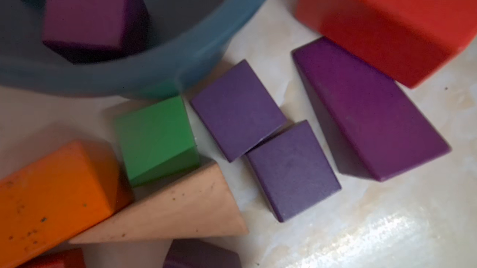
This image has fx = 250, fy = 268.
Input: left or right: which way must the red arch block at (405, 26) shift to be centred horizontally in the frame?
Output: Left
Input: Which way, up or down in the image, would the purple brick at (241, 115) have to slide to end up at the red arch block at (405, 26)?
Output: Up
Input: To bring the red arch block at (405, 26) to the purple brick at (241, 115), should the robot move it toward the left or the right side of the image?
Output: Left
